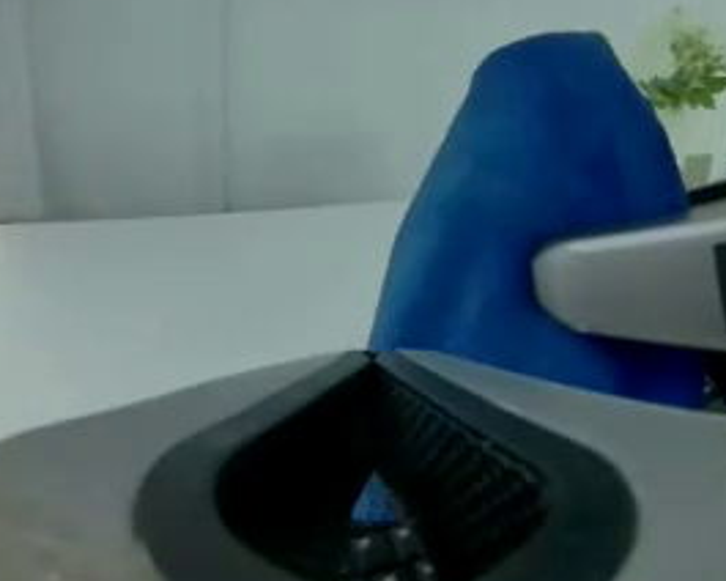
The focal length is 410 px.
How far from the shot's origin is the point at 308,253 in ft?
1.527

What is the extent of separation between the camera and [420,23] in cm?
58.2

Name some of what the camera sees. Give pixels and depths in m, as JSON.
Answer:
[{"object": "potted plant", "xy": [686, 75], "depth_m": 0.408}, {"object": "cloth", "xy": [530, 198], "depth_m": 0.107}]

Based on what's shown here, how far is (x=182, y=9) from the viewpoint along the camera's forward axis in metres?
0.452

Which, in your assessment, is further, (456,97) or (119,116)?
(456,97)

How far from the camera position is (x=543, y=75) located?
9.8 centimetres

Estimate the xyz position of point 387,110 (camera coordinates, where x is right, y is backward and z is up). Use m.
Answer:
(0.043, -0.653, 0.301)

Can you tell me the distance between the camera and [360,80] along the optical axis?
0.606m

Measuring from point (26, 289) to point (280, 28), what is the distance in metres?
0.476

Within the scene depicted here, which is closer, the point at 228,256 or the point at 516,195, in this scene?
the point at 516,195

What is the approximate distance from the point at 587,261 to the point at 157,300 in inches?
14.35

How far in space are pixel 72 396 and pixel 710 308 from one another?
340 mm

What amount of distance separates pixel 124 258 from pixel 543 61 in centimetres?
44.5

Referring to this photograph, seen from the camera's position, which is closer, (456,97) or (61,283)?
(61,283)

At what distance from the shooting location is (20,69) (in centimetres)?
40.6

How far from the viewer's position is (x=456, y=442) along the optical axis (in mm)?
83

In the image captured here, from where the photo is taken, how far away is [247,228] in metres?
0.502

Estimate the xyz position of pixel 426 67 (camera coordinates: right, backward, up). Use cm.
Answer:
(11.3, -63.2, 37.8)
